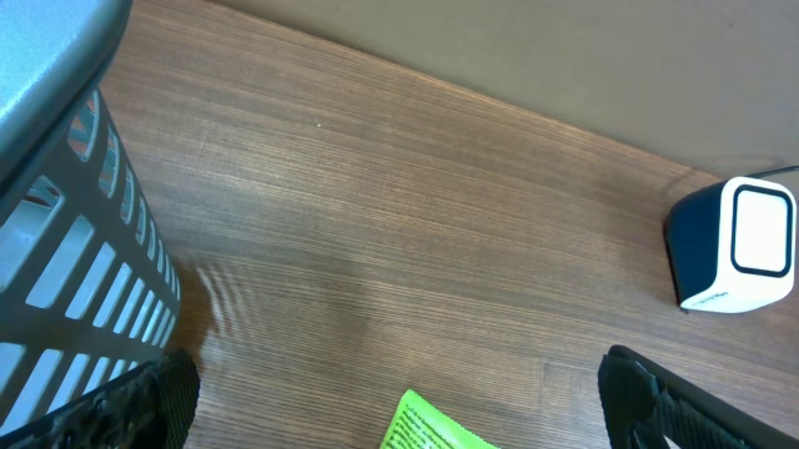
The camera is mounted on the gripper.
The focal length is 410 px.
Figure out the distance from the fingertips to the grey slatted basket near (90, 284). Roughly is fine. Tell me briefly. approx 12 centimetres
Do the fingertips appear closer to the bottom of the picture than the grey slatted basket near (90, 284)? yes
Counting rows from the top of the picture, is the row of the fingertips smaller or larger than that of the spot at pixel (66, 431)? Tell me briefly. The row number is smaller for the fingertips.
